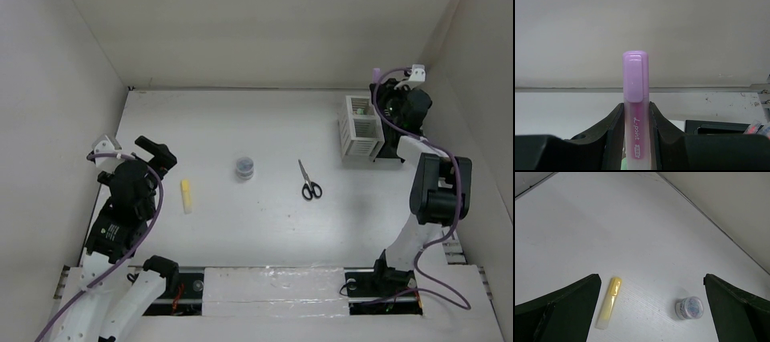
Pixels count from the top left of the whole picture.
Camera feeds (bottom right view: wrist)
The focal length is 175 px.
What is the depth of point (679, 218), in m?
0.61
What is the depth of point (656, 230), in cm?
54.2
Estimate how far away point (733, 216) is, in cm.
66.7
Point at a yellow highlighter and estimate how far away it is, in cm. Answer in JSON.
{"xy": [608, 302], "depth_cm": 39.4}
